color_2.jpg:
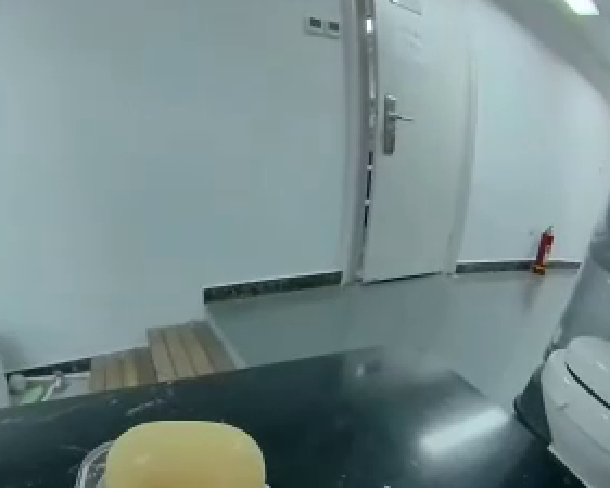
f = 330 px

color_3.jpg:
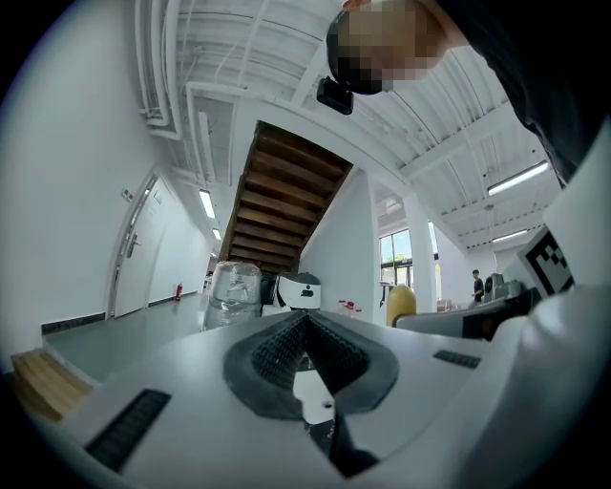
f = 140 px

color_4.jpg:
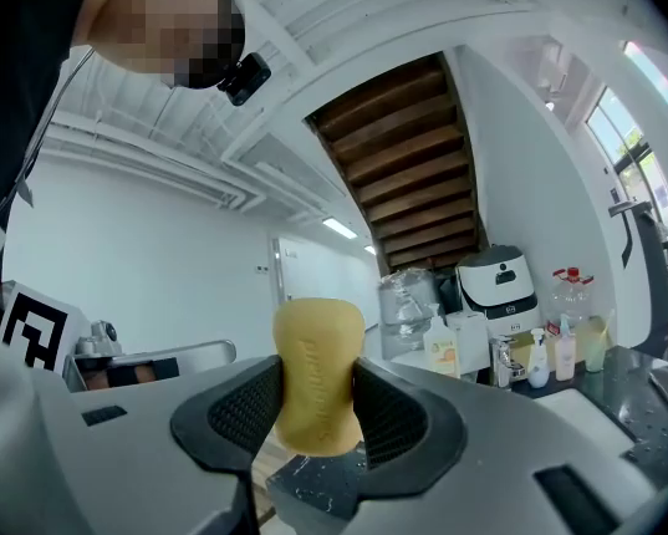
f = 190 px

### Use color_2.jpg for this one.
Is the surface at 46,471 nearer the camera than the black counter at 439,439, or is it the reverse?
The surface at 46,471

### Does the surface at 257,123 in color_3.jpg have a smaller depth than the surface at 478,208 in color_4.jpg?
Yes

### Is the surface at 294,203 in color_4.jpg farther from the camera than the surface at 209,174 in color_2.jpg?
Yes

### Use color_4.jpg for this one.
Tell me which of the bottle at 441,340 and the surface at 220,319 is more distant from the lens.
The surface at 220,319

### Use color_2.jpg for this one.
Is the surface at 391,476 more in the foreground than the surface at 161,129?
Yes

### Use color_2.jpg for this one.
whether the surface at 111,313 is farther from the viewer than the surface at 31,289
Yes

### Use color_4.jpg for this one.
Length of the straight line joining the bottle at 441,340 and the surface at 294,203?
~245 cm

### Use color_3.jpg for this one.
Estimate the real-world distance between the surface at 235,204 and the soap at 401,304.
~210 cm

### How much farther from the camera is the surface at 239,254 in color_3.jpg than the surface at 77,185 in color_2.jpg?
101 cm

